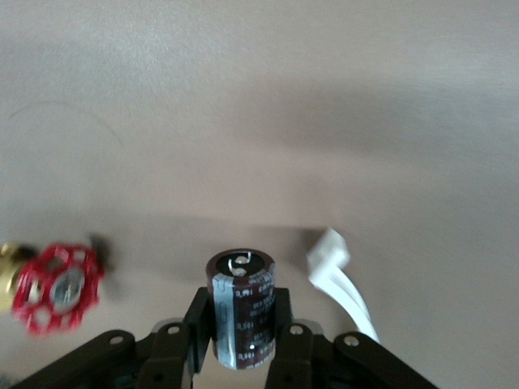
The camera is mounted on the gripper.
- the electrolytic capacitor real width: 25 mm
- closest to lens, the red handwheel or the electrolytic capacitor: the electrolytic capacitor
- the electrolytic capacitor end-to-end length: 51 mm
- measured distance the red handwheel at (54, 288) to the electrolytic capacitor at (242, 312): 111 mm
